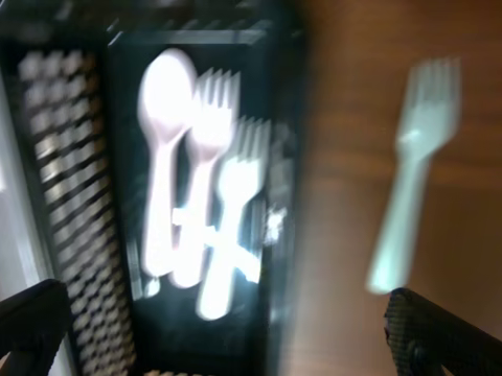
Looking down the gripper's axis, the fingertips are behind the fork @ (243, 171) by 13.8 centimeters.
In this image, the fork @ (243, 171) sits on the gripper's right.
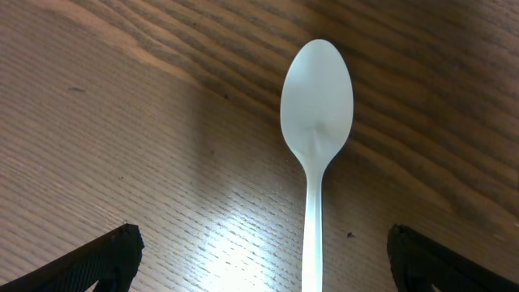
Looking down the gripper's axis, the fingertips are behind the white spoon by 6.8 centimeters.
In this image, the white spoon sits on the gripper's right.
